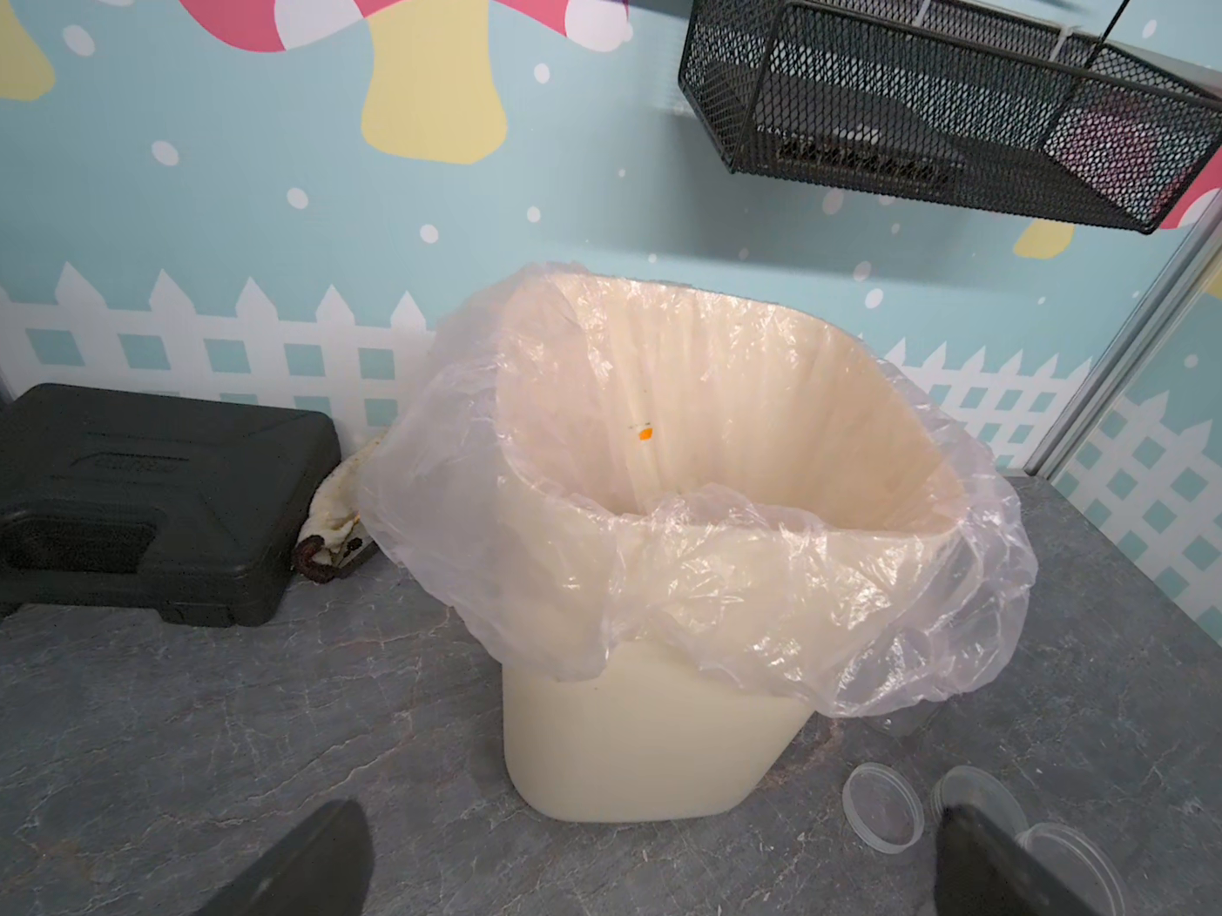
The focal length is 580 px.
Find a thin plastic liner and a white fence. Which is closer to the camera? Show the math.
Thin plastic liner: pixel (658, 462), depth ≈ 42.3 cm
White fence: pixel (1140, 466), depth ≈ 76.8 cm
Comparison: 42.3 < 76.8
Closer: thin plastic liner
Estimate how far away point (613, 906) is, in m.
0.349
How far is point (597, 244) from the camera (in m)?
0.537
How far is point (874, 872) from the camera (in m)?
0.394
